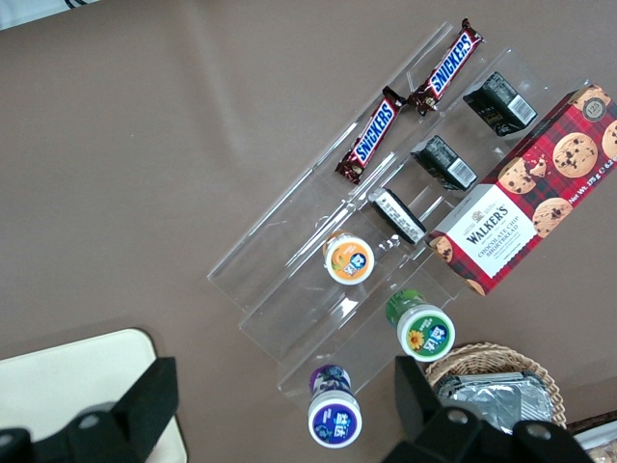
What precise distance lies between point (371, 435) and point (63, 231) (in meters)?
0.57

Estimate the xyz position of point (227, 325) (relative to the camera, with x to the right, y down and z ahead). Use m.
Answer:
(-0.135, 0.150, 0.591)

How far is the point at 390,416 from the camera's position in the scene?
62.4cm

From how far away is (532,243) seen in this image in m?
0.41

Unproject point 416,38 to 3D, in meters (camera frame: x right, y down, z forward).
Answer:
(0.150, -0.279, 0.563)

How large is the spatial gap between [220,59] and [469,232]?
419mm

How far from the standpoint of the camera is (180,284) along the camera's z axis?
0.58 metres

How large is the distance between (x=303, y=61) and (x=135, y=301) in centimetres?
43.8

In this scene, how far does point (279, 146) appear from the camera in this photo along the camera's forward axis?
1.872ft

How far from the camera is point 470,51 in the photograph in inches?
19.50

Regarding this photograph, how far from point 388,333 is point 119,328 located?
40.9cm

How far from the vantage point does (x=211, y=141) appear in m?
0.57

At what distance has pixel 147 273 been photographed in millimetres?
578

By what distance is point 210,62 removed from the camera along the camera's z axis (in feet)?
1.82

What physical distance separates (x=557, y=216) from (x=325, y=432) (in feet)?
1.10

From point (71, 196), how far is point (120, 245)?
0.10m

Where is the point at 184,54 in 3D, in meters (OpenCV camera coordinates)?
(-0.187, -0.251, 0.554)

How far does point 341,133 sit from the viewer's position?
57.0 centimetres
